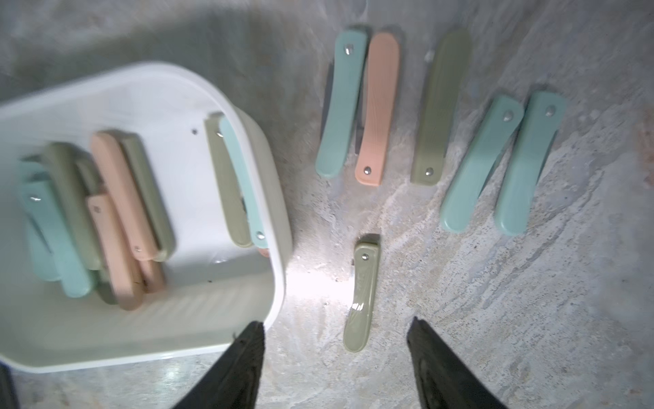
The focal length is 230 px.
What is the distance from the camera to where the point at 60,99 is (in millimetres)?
129

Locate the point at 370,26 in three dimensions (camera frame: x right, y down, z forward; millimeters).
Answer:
(27, -116, 162)

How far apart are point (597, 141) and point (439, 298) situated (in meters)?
0.162

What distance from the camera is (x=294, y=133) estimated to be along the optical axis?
181mm

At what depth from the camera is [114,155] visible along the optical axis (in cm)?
17.5

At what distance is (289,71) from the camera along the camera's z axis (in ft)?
0.561

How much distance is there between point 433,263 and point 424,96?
0.128 meters

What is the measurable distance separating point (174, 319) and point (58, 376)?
210 millimetres

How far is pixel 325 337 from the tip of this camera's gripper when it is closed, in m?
0.148

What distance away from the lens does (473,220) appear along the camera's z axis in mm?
190

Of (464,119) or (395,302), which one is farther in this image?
(395,302)

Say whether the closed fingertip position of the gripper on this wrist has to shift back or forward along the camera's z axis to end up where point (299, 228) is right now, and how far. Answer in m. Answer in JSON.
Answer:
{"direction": "forward", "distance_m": 0.103}

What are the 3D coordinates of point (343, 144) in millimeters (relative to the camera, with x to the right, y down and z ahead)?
(9, -41, 175)

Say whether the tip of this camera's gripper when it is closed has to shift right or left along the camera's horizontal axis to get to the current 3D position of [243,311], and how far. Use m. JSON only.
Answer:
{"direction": "left", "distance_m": 0.067}

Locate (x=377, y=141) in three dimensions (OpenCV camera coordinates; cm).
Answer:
(3.4, -4.2, 17.1)

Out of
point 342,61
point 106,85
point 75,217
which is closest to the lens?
point 106,85

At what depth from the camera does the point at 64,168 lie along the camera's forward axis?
0.184 metres

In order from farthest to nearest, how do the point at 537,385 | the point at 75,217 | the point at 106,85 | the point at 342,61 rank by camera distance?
the point at 537,385 > the point at 75,217 > the point at 342,61 > the point at 106,85

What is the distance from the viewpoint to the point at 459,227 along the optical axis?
0.597ft

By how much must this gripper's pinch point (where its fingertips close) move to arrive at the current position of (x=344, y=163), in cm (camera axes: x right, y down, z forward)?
(1.0, -7.9, 8.7)

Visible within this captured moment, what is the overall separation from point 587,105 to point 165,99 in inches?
11.71

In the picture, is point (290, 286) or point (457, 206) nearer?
point (457, 206)

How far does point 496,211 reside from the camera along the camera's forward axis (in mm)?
181

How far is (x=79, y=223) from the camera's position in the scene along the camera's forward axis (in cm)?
18.7

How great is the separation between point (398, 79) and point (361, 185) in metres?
0.077

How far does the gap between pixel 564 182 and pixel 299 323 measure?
24.9cm

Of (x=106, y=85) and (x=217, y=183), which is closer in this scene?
(x=106, y=85)
